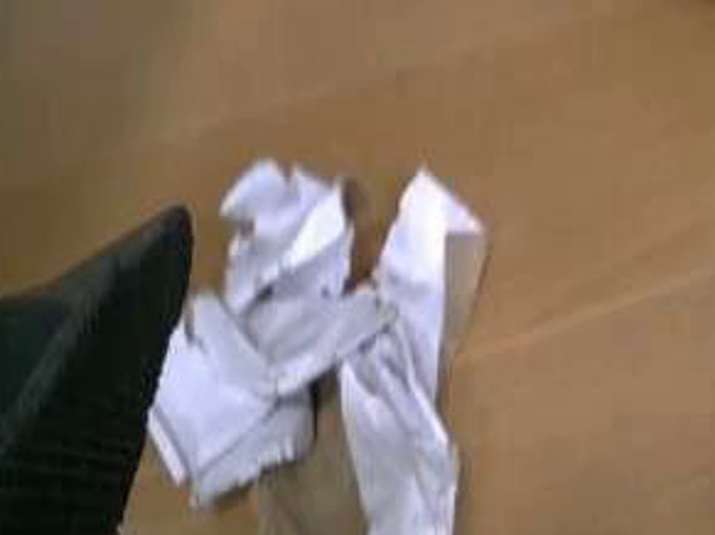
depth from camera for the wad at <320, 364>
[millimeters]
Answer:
301
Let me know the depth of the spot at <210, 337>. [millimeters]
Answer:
317
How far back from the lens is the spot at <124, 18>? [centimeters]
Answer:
47.2
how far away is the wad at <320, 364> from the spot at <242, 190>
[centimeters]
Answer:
7.1
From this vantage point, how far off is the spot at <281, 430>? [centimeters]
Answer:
30.9
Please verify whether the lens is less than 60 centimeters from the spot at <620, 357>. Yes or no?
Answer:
yes
